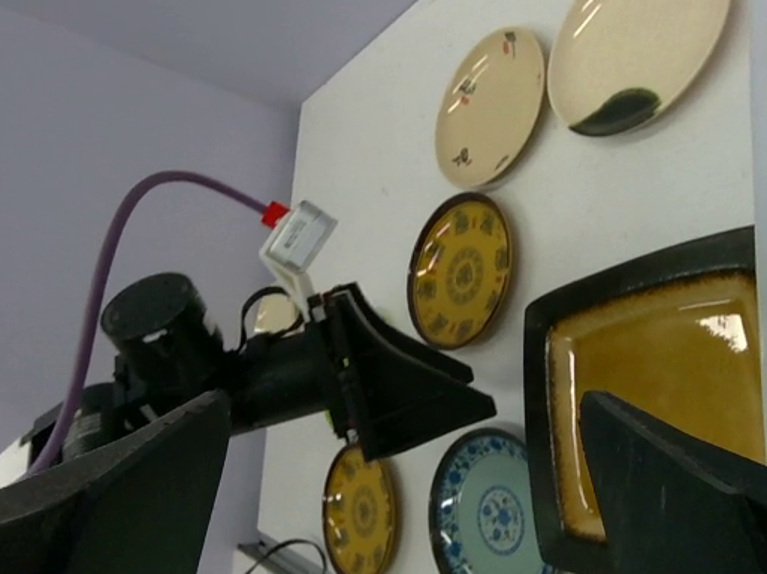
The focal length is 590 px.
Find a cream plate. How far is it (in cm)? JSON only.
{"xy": [489, 109], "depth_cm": 56.4}
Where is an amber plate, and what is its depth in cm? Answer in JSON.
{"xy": [459, 266], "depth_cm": 56.4}
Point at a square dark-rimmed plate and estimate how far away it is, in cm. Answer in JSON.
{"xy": [657, 331], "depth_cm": 37.4}
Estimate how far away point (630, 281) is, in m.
0.380
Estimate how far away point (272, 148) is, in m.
1.003
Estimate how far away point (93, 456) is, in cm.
10.0
